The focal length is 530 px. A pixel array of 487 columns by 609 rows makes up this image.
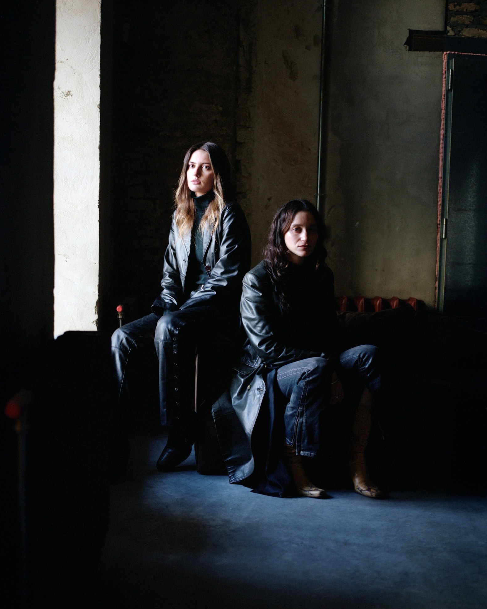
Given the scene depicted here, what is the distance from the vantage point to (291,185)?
175 inches

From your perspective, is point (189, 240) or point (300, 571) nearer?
point (300, 571)

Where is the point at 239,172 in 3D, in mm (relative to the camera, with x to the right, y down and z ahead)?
(-34, -1102, 4395)

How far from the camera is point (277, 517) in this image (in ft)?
7.20

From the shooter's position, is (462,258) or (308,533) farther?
(462,258)

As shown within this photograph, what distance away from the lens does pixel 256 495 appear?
243cm

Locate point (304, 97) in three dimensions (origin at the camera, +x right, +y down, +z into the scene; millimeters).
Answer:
(505, -1730, 4400)

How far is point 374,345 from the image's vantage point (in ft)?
10.1

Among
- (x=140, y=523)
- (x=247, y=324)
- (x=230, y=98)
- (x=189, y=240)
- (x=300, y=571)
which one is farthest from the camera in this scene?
(x=230, y=98)

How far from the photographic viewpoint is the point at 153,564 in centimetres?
180

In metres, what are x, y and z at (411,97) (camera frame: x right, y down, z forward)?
(1.42, -1.75, 4.47)

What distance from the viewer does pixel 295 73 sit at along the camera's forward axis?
4380mm

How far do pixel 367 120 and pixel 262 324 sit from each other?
2.69 meters

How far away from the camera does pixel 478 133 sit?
4.41 m

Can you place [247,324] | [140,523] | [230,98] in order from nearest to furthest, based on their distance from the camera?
[140,523]
[247,324]
[230,98]

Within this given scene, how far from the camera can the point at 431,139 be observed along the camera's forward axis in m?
4.50

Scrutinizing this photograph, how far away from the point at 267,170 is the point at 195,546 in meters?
3.21

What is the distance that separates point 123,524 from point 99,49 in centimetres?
282

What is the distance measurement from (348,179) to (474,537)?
3134 mm

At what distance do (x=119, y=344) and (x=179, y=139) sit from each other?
2.17 meters

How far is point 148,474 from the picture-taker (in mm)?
2657

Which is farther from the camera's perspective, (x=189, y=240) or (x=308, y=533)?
(x=189, y=240)

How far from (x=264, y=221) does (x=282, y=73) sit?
122 cm
